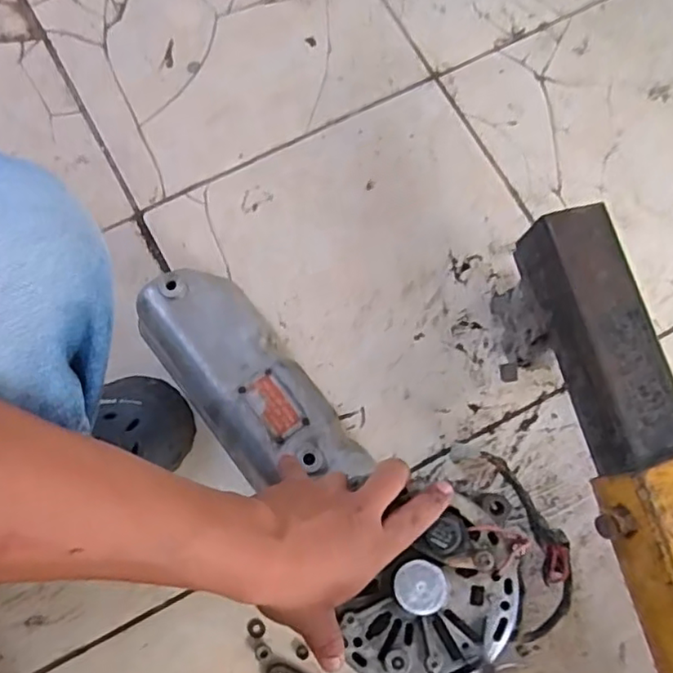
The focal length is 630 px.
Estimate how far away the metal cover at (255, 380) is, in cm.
62.5
